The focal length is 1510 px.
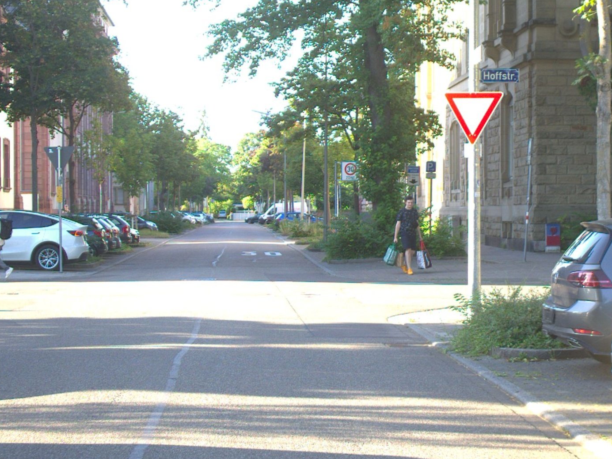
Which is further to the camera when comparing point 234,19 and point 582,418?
point 234,19

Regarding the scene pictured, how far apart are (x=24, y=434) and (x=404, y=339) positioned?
8706 mm

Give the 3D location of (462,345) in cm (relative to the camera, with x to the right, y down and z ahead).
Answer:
(173, 127, 1664)

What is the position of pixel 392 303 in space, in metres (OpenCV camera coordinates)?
(1.45, 1.24, 25.41)

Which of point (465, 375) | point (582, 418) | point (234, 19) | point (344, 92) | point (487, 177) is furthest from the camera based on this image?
point (487, 177)

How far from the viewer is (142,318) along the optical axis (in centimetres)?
2149

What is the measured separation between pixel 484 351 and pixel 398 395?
3692mm

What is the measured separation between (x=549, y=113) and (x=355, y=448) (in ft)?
123

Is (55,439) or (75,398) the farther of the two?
(75,398)

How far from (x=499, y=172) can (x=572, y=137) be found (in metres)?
13.3

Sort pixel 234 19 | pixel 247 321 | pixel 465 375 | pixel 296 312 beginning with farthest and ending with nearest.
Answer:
pixel 234 19
pixel 296 312
pixel 247 321
pixel 465 375

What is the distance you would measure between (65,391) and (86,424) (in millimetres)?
1974

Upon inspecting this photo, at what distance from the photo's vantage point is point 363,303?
992 inches

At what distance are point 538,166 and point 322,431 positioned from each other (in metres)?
37.8

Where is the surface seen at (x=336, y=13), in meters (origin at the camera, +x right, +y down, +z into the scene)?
(0.94, -6.68, 46.99)

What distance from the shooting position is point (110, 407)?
38.7ft

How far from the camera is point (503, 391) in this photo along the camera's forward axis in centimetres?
1319

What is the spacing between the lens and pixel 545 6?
46.7 meters

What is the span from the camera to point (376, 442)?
9973 millimetres

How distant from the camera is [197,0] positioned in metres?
46.6

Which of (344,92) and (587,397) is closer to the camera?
(587,397)

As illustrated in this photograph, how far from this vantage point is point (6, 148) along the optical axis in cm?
6821

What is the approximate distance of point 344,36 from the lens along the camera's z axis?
48.4 m
